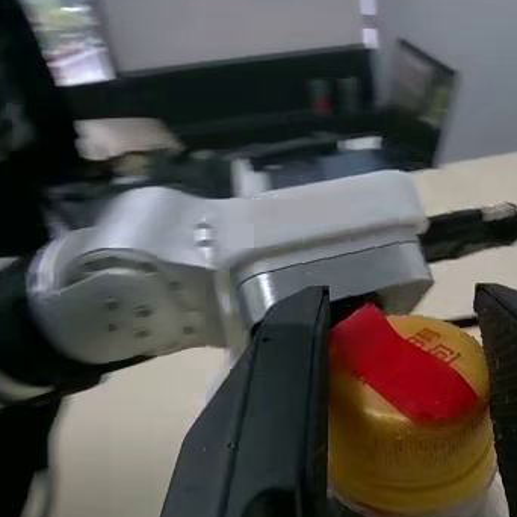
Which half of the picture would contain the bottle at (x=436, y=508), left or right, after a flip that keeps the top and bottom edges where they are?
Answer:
left
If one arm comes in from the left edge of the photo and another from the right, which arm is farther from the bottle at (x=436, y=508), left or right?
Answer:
left
